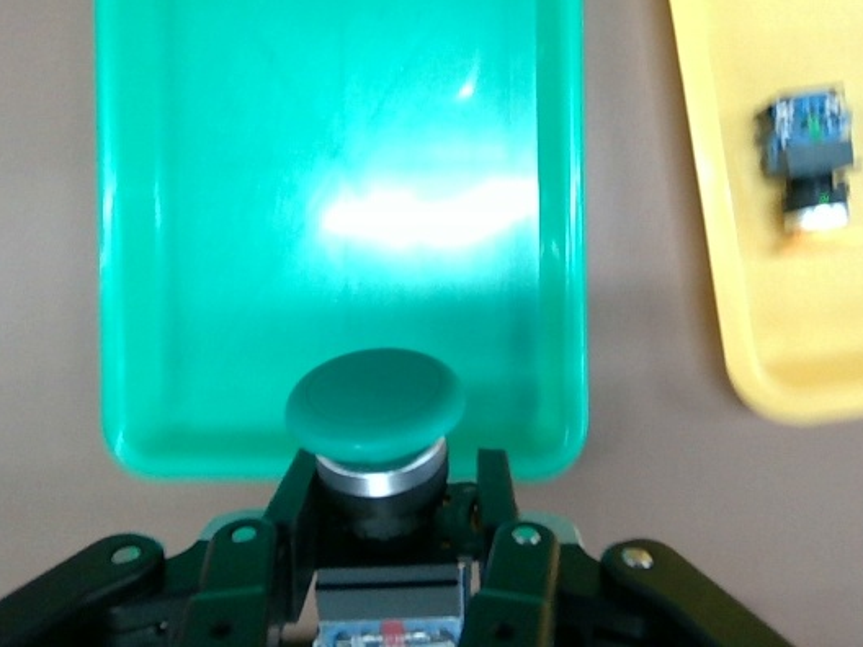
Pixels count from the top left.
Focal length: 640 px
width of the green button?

38 mm

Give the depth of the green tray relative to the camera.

346 mm

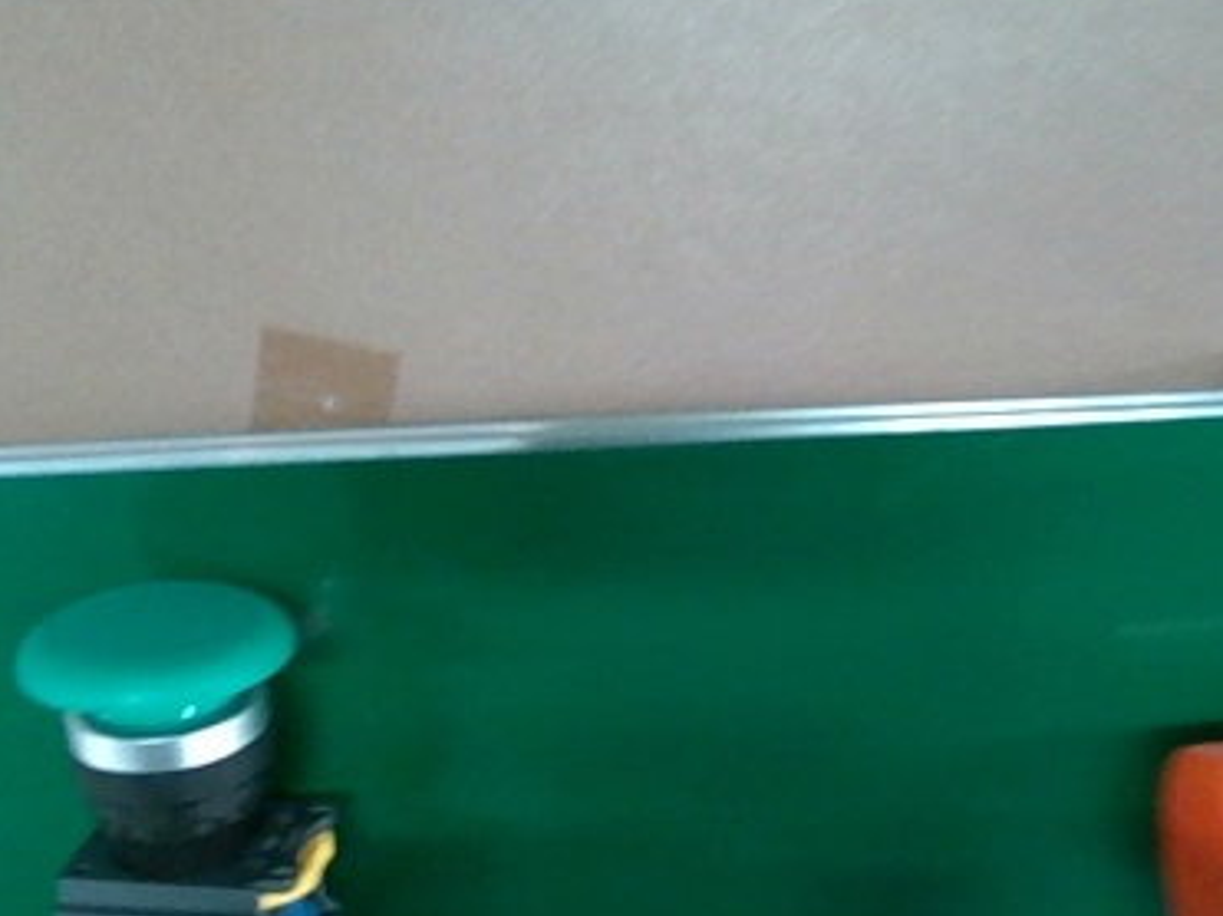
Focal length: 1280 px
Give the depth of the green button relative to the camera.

187 mm

